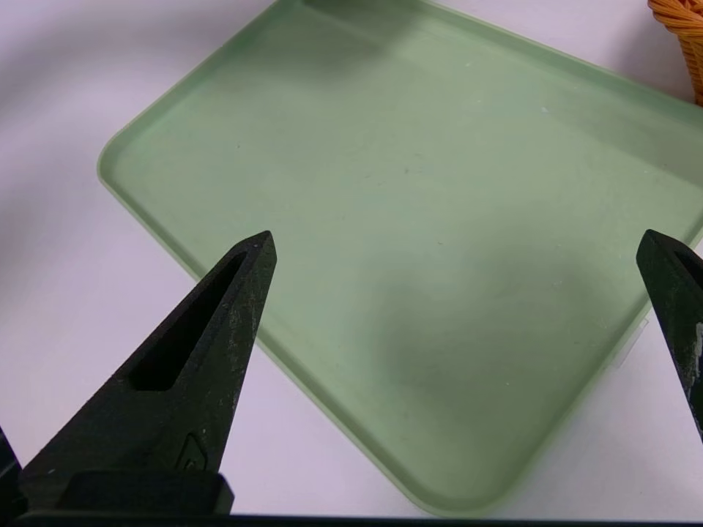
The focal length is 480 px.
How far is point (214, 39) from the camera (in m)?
0.427
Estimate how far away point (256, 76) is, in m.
0.385
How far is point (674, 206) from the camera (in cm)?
26.3
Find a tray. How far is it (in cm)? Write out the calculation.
Position in the image: (457, 169)
Endpoints: (270, 354), (572, 57)
Size in pixels = √((572 - 270)² + (354 - 57)²) = 424 px
Actual size ≈ 27.2 cm
Depth = focal length · actual size / size in pixels = 480 · 27.2 / 424 = 30.8 cm
